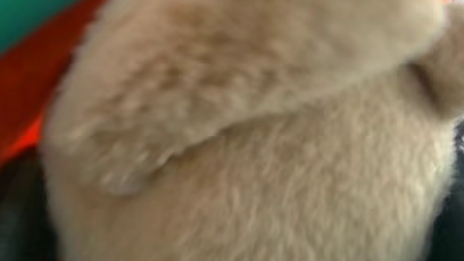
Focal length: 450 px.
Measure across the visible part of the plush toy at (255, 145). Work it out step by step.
Physical size ≈ 5.8 cm
Endpoints: (76, 55), (429, 233)
Apparent size = √((429 - 76)² + (233 - 55)²) = 395 px
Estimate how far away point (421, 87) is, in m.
0.068
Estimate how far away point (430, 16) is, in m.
0.060
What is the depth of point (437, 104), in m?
0.068
